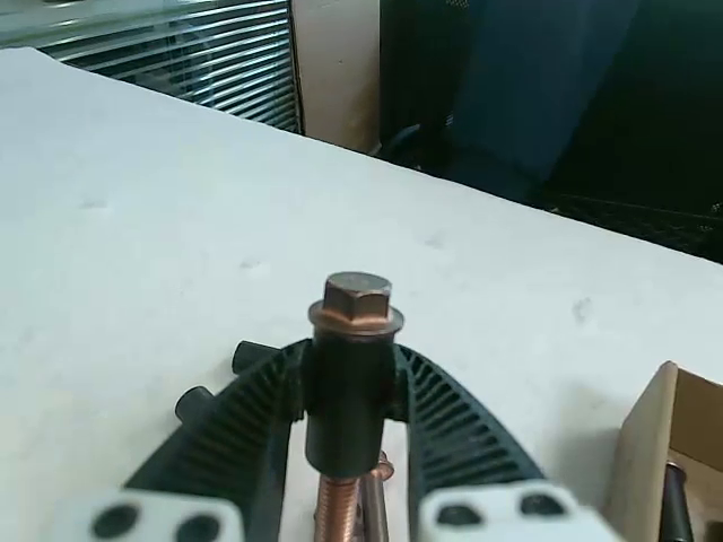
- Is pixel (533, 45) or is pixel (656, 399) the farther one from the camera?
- Pixel (533, 45), it's more distant.
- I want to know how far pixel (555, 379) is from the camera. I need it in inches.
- I'd estimate 11 inches.
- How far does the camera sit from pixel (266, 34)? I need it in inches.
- Roughly 52 inches from the viewpoint.
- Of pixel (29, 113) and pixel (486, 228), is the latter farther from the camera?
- no
